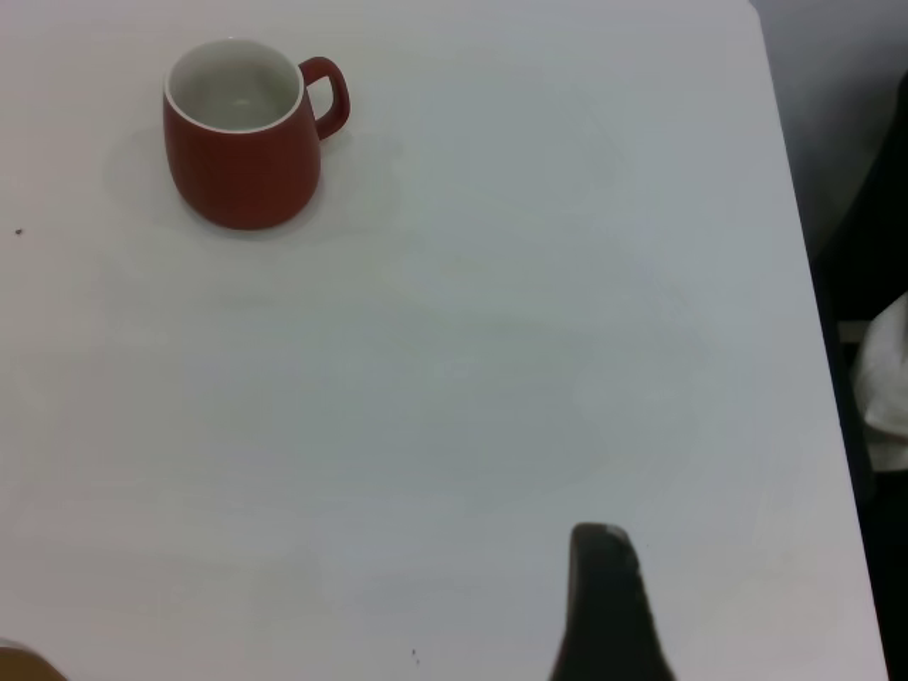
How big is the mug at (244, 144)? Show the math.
Actual size ≈ 11.2 cm
Opposite edges: (226, 225), (268, 47)
Size in the image = √((268 - 226)² + (225 - 47)²) = 183 px
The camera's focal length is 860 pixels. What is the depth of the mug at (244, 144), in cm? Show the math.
Depth = focal length · actual size / size in the image = 860 · 11.2 / 183 = 52.6 cm
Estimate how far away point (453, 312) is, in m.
0.53
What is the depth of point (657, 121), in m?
0.62
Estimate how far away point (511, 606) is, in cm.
44.7
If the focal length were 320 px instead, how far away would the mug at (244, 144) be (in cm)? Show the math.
Depth = focal length · actual size / size in the image = 320 · 11.2 / 183 = 19.6 cm
